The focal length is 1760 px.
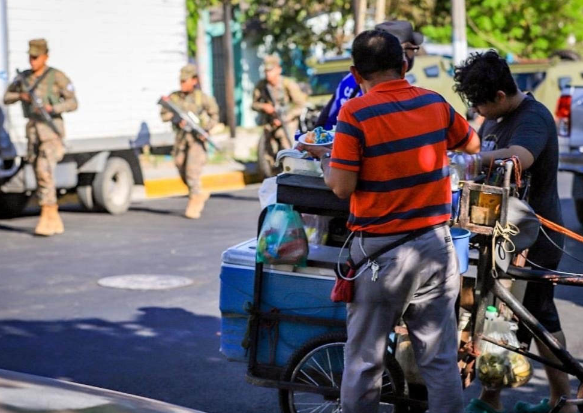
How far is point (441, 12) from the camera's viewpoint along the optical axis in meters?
46.5

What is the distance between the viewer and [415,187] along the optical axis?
683 cm

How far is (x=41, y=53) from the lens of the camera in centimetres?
1875

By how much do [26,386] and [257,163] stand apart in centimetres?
2485

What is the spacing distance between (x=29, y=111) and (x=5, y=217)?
285 cm

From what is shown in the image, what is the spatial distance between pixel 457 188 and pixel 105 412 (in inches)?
134

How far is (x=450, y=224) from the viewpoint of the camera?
7717 mm

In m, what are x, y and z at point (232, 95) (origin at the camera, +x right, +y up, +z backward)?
(-1.13, 2.13, -33.61)

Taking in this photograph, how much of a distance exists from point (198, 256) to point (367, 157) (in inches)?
398

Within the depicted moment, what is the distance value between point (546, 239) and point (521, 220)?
921 millimetres

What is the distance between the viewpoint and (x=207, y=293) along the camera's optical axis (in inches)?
554

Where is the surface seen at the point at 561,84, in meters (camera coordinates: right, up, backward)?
(4.40, 1.99, -28.72)

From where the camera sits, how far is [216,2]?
32.3 m

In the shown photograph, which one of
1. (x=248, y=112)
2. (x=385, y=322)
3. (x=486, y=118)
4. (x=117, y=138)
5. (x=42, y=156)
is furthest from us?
(x=248, y=112)

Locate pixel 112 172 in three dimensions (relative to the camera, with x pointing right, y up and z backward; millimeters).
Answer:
(-2259, 431, -22187)

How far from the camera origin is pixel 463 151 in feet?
24.6

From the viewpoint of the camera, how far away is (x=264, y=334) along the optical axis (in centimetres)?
823

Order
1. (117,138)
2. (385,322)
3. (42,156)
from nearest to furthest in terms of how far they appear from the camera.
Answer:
(385,322)
(42,156)
(117,138)

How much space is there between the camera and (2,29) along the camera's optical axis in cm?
1973

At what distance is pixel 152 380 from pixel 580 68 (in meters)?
19.5

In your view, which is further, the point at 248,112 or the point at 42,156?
the point at 248,112

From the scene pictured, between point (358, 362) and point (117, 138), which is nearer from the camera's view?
point (358, 362)

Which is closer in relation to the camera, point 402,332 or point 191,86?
point 402,332
